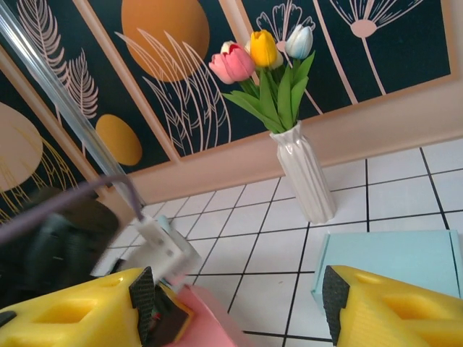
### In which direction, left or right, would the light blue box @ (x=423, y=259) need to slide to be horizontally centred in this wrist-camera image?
left

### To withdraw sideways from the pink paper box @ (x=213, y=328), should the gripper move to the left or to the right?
right

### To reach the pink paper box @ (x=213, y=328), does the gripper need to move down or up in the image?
down

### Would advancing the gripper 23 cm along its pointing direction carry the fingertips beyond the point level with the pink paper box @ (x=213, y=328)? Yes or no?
Yes.

